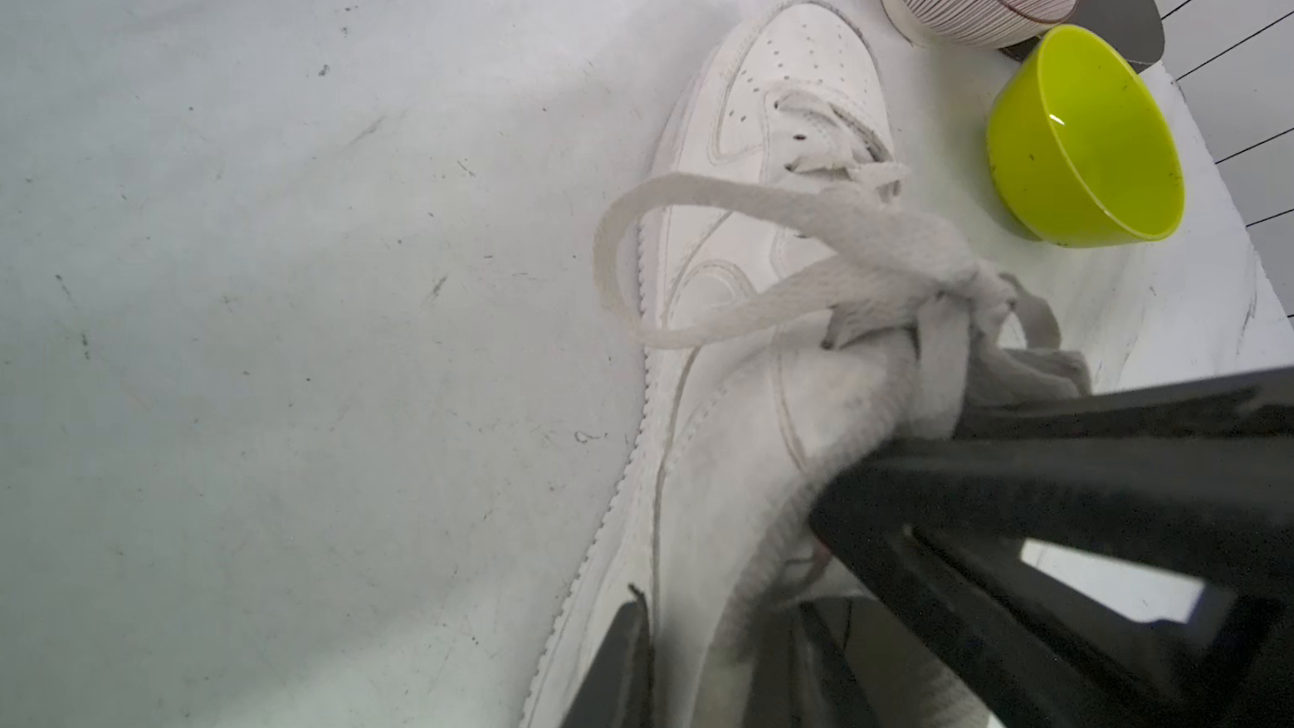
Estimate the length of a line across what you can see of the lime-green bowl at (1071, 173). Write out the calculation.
Physical size ≈ 10.8 cm
Edges: (1063, 26), (1098, 246)
Size in pixels = √((1098 − 1063)² + (246 − 26)²) = 223 px
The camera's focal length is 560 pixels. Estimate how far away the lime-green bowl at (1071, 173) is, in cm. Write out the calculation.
Distance from the camera = focal length × physical size ÷ size in pixels = 560 × 10.8 ÷ 223 = 27.1 cm
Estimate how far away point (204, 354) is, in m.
0.139
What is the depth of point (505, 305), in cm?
17.5
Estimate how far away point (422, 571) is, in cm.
14.8
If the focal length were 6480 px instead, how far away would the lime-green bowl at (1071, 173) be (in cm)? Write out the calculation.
Distance from the camera = focal length × physical size ÷ size in pixels = 6480 × 10.8 ÷ 223 = 313.8 cm
